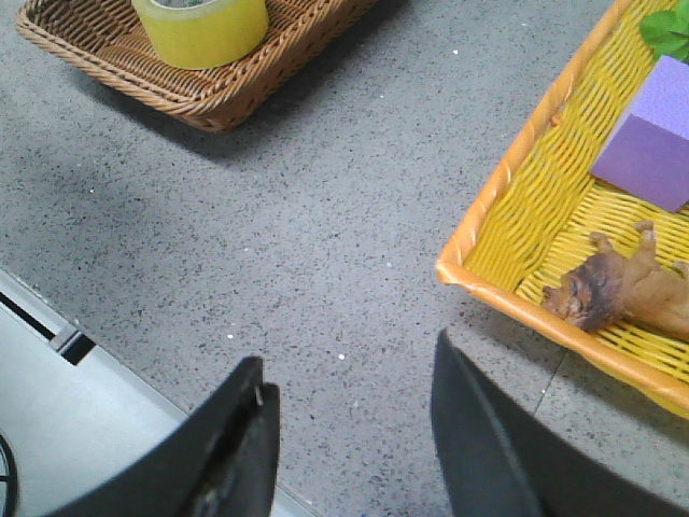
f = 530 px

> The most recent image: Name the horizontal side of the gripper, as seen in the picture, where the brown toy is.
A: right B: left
A
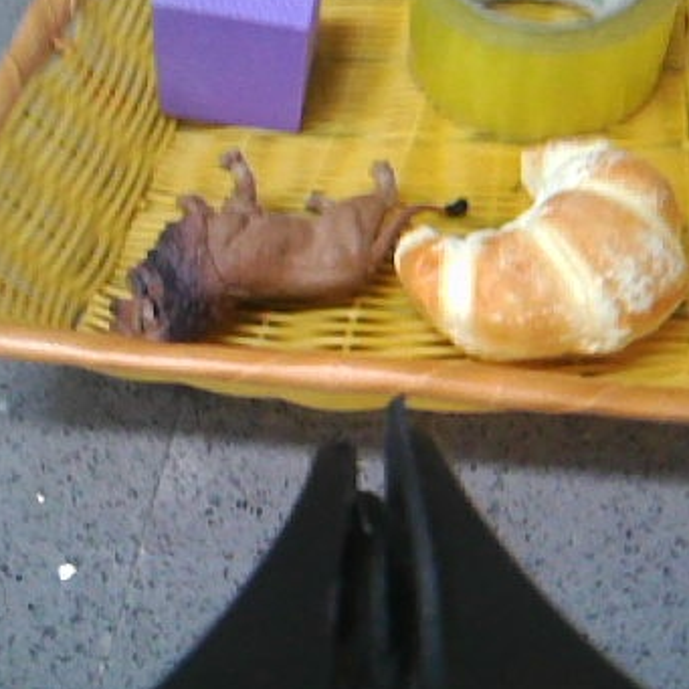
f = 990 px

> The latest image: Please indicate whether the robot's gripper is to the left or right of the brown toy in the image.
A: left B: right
B
